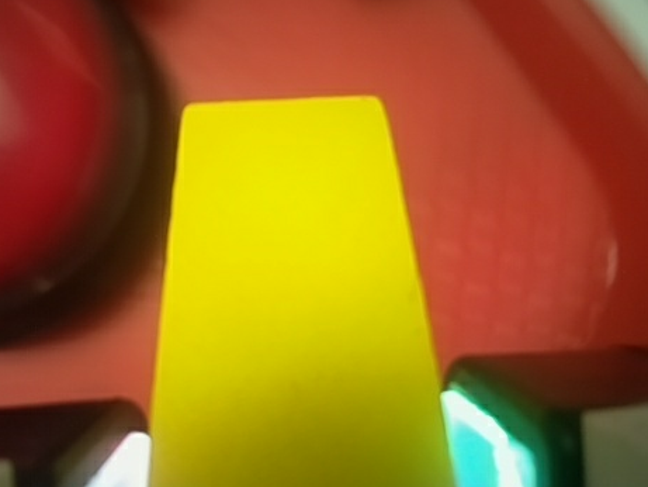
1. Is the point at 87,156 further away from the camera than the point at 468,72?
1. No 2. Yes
1. No
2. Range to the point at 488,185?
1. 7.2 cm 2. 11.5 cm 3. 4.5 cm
2. 11.5 cm
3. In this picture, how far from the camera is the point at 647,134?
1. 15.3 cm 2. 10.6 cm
2. 10.6 cm
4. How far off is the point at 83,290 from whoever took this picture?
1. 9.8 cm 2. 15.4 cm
1. 9.8 cm
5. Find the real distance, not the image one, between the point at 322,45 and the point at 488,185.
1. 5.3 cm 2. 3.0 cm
1. 5.3 cm
